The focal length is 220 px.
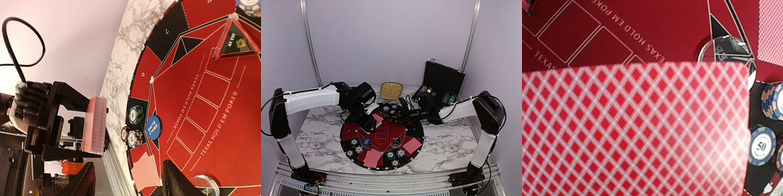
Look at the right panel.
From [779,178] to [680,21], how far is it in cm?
21.4

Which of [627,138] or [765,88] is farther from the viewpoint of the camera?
[765,88]

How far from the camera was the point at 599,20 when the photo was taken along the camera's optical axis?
0.18 metres

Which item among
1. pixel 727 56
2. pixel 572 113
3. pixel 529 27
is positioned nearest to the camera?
pixel 572 113

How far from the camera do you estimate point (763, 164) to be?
0.23 m

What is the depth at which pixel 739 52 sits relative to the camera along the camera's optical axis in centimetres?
20.3

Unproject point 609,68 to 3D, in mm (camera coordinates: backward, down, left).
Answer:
(-50, -7, 10)

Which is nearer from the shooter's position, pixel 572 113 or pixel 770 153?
pixel 572 113

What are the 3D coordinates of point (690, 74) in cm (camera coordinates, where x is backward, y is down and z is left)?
(-5.3, -0.6, -0.9)

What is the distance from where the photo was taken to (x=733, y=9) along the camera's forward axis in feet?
0.68

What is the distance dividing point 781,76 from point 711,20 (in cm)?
10.1

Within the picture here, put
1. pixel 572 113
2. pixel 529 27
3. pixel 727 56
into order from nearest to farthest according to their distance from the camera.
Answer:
pixel 572 113 → pixel 529 27 → pixel 727 56

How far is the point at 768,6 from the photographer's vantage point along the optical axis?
0.706 feet

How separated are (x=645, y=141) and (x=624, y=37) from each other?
150 mm

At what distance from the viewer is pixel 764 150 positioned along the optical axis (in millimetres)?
204

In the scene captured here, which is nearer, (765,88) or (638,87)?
(638,87)

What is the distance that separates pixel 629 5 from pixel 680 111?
0.16 meters

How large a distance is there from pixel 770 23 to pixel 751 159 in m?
0.14

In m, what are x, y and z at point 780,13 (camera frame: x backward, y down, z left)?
(-0.219, -0.098, -0.147)

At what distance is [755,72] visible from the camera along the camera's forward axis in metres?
0.21

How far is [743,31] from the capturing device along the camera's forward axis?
0.689ft

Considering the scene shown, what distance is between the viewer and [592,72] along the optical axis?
4.9 cm
